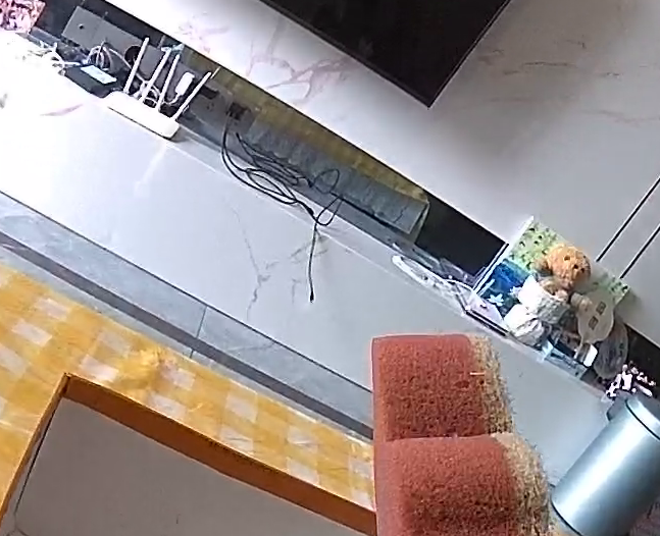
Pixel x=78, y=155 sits 1.66 meters from the camera.
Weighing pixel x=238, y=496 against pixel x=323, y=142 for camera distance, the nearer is pixel x=238, y=496.
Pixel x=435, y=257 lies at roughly 2.07 meters from the camera.
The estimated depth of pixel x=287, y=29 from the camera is 1.84 meters.
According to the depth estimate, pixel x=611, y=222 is 2.03 meters from the camera.
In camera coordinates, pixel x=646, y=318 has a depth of 2.12 meters.
